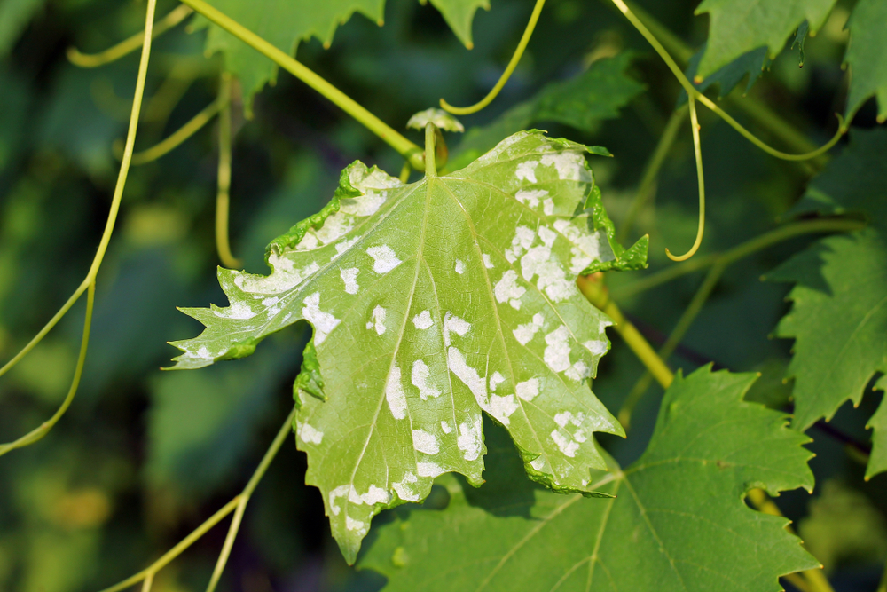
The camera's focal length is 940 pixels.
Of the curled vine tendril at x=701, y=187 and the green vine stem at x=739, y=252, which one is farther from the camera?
Given the green vine stem at x=739, y=252 and the curled vine tendril at x=701, y=187, the farther one from the lens is the green vine stem.

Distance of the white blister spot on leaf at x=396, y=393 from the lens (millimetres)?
Along the camera's viewing axis, the white blister spot on leaf at x=396, y=393 is 229 mm out.

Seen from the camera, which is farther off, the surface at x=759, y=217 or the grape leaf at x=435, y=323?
Of the pair the surface at x=759, y=217 and the grape leaf at x=435, y=323, the one farther out is the surface at x=759, y=217.

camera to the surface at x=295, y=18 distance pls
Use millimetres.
The surface at x=295, y=18 sits 345 mm from the camera.

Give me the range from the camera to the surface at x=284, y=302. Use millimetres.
The photo places the surface at x=284, y=302 at a depth of 230 mm.

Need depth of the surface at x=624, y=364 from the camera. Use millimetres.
The camera is separated from the surface at x=624, y=364 by 482 mm.

